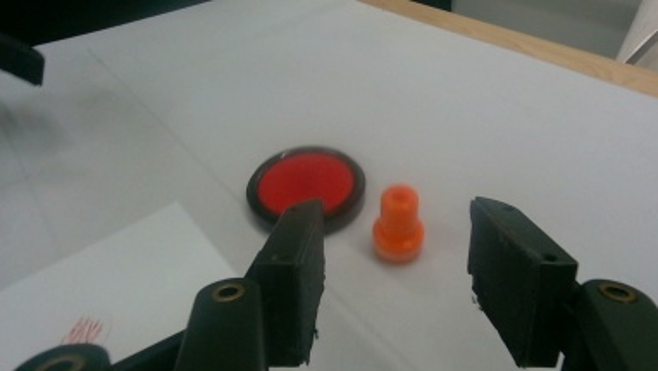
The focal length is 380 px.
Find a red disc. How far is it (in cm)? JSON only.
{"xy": [305, 187], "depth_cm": 21.7}
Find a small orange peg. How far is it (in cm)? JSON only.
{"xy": [397, 225], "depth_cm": 18.0}
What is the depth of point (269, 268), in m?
0.073
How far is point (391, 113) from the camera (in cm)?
29.3
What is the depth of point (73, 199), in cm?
23.4
